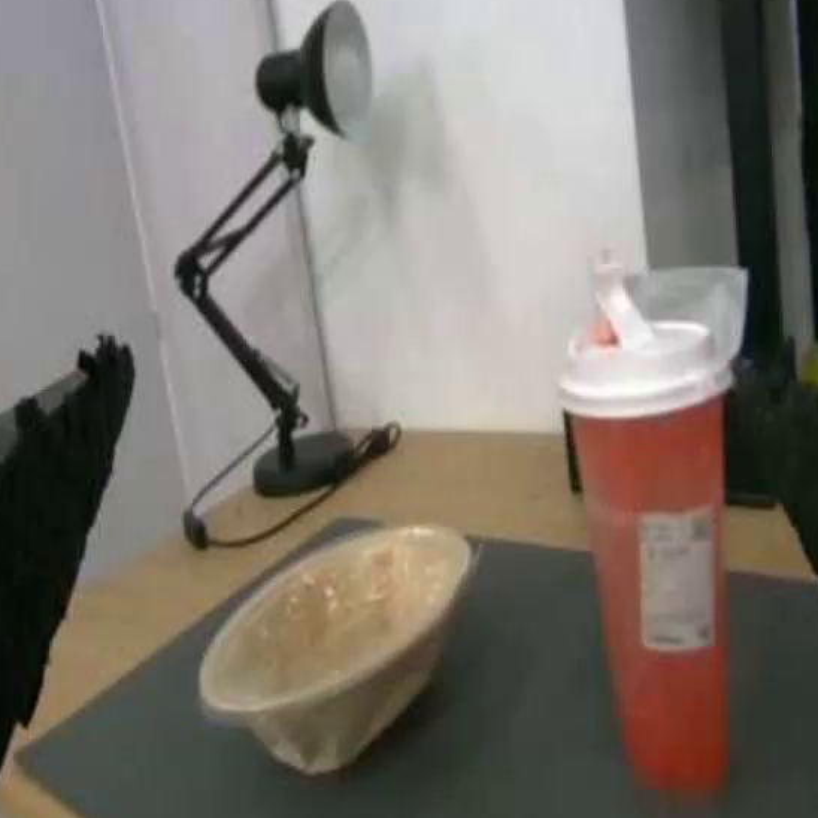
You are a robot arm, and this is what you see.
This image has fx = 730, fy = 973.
> What's the grasp width for the pale printed label near column 678, row 541? Answer in centimeters. Leave out the unit.
3.8
> Check whether the beige shallow bowl near column 329, row 650 measures more than 21cm from side to side. (yes/no)
no
> I'm curious how long the beige shallow bowl near column 329, row 650 is. Answer in centimeters. Leave out the unit.
19.4
> Please determine how far apart the pale printed label near column 678, row 541 and the beige shallow bowl near column 329, row 650 are. Answer in centimeters. Leave out the unit.
27.8
> Tell which is farther away: the beige shallow bowl near column 329, row 650 or the red drink cup near column 642, row 403.
beige shallow bowl
